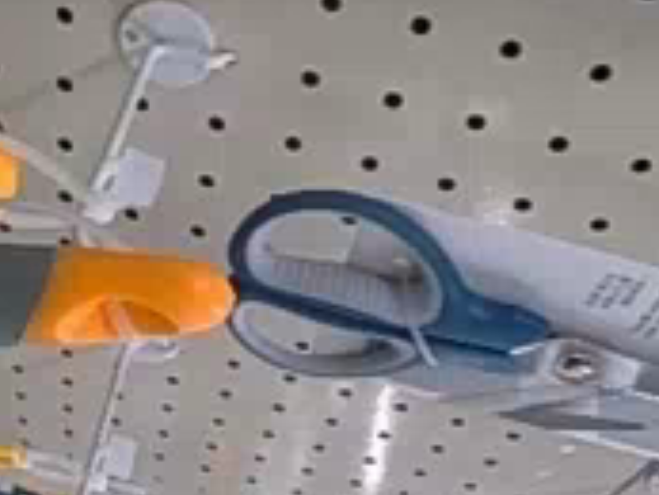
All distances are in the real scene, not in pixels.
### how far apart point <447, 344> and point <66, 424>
0.318 meters.

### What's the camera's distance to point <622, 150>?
0.292 meters.

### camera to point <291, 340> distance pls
0.391 meters.

